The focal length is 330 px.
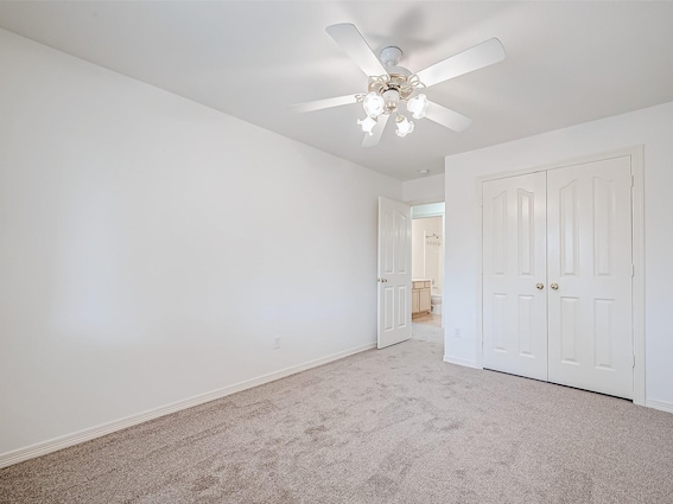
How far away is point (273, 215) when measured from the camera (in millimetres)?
3207

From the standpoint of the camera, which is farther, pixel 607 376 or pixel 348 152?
pixel 348 152

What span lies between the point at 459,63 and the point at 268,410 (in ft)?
8.37

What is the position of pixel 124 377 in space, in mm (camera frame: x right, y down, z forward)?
(-1438, 856, 2273)

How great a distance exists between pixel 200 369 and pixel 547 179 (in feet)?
11.6

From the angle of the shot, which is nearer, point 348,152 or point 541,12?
point 541,12

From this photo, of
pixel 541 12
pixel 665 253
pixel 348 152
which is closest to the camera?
pixel 541 12

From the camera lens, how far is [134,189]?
2348mm

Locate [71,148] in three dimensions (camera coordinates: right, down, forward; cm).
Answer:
(-164, -64, 210)

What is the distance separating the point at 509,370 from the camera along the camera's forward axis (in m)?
3.22

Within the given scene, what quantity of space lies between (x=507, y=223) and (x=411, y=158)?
1315mm

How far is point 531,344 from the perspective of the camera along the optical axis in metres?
3.10

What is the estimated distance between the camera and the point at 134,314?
2320 millimetres

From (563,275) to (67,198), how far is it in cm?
388

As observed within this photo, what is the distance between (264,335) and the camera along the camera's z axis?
3.10 m

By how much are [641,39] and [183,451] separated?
11.5 ft

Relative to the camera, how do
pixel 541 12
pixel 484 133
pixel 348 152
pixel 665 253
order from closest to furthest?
pixel 541 12
pixel 665 253
pixel 484 133
pixel 348 152

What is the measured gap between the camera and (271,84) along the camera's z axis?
2.33m

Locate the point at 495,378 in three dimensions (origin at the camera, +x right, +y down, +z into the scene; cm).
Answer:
(155, 123, 310)

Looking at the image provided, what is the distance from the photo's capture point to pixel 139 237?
2359 millimetres

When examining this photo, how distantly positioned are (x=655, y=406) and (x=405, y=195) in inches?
139

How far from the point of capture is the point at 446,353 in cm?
367

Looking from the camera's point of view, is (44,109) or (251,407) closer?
(44,109)
